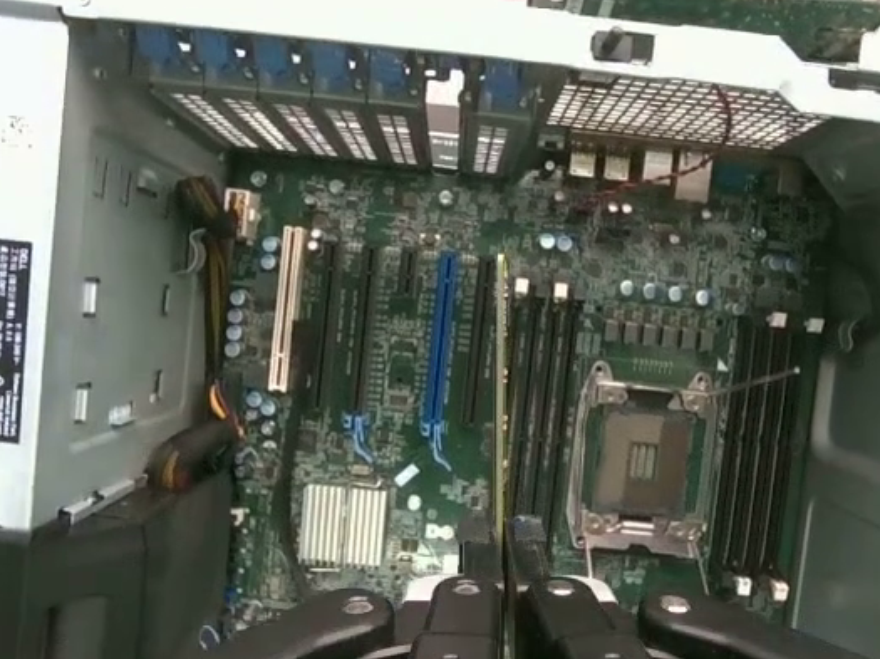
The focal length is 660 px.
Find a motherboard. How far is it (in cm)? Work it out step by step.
Position in the image: (565, 346)
Opposite edges: (244, 392), (812, 385)
Span in pixels = sqrt((812 - 244)**2 + (392 - 385)**2) = 568 px
True span ~ 31.0 cm
Distance = focal length * true span / span in pixels = 660 * 31.0 / 568 = 36.0 cm
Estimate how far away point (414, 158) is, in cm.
33.0
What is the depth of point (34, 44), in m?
0.20
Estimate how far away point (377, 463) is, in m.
0.36
